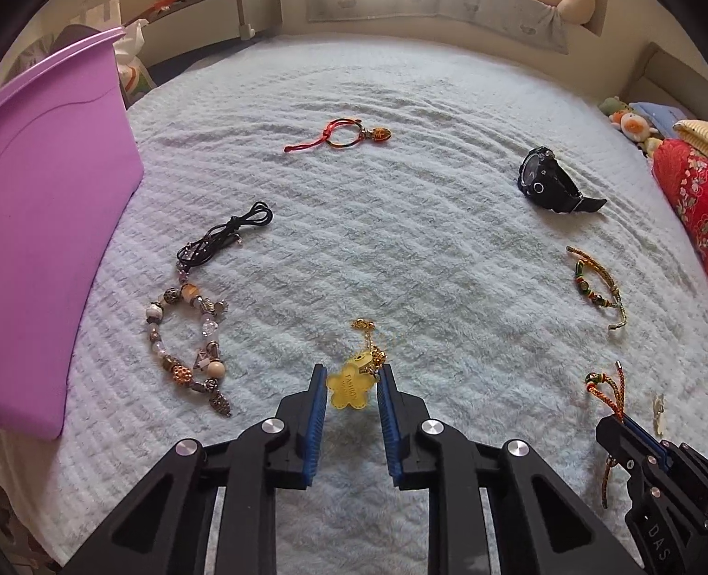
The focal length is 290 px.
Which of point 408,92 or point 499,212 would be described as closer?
point 499,212

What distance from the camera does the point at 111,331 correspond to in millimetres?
143

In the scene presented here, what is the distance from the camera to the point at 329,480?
0.357 feet

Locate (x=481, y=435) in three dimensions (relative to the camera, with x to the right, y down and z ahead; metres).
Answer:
(0.066, 0.074, 0.120)

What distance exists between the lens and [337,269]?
172 millimetres

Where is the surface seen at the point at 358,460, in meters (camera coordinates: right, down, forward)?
(0.002, 0.080, 0.115)

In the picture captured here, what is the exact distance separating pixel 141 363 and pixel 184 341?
35mm

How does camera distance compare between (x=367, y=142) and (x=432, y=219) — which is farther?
(x=367, y=142)

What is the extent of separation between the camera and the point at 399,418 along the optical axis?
8.3cm

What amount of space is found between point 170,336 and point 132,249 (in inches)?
4.08

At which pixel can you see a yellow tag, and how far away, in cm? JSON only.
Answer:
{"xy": [350, 388], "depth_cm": 11.9}

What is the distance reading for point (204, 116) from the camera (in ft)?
1.042

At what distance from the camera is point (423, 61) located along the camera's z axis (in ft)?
1.687

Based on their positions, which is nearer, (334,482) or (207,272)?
(334,482)

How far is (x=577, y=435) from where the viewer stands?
11.4 cm

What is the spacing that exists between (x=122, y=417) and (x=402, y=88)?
0.508 meters

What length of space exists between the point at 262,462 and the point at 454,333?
0.122 meters

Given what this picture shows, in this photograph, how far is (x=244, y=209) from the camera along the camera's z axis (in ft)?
0.667
